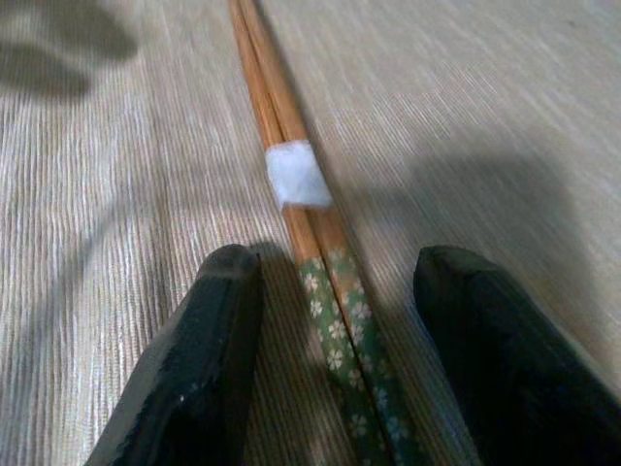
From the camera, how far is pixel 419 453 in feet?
0.249

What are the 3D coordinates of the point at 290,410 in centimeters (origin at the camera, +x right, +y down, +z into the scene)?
(-0.4, 3.9, 8.4)

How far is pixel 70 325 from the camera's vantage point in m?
0.091

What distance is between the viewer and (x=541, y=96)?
0.145 meters

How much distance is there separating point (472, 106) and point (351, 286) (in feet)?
0.292

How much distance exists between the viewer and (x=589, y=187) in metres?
0.121

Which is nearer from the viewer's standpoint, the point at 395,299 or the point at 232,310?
the point at 232,310

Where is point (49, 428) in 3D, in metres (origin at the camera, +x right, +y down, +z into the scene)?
(-0.054, 0.040, 0.080)

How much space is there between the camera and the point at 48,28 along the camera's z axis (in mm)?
146

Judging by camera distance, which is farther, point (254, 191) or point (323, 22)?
point (323, 22)

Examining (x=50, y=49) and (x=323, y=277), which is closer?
(x=323, y=277)

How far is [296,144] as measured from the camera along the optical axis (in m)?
0.115

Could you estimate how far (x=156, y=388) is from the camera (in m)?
0.057

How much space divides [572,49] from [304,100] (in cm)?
12.0

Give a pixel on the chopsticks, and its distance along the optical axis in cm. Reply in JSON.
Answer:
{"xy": [281, 109], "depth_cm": 12.3}

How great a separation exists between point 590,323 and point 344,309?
62 millimetres

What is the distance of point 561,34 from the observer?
0.169m

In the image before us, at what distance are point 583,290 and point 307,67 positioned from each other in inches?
4.60
